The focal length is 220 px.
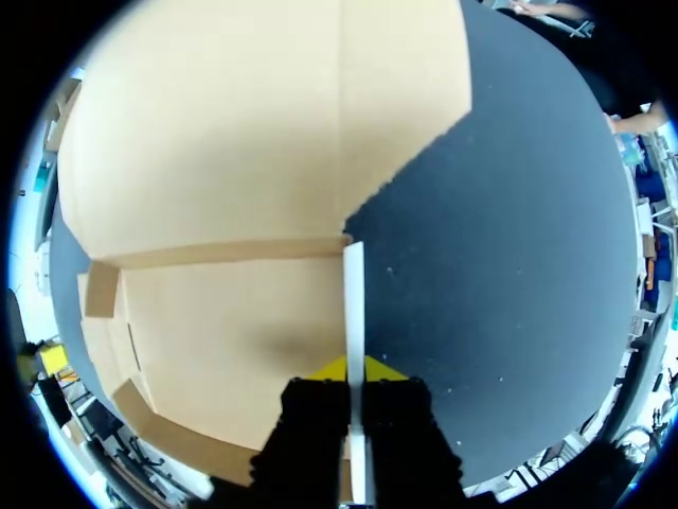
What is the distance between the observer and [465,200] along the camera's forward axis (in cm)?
11.0

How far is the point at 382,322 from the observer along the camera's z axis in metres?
0.112

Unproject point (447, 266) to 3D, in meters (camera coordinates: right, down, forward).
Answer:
(0.049, -0.003, 0.111)

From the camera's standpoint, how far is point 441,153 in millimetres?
108

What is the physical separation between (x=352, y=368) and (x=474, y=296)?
0.261 feet

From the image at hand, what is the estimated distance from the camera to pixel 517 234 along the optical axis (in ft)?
0.363

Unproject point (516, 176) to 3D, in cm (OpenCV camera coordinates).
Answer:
(10.8, -6.4, 10.9)

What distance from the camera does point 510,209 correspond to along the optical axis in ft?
0.361

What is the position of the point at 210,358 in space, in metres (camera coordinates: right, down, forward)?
(-0.092, 0.055, 0.112)

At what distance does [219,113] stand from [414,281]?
171mm

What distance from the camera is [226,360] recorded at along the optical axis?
11.1cm

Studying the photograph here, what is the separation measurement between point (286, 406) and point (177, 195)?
143 mm

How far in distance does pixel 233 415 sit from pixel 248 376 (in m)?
0.037

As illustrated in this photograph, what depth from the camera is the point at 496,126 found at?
0.352 feet

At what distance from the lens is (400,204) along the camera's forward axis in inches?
4.30

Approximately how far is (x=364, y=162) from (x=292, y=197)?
4.2cm

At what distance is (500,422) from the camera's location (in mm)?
117

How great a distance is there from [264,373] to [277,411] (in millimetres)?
30
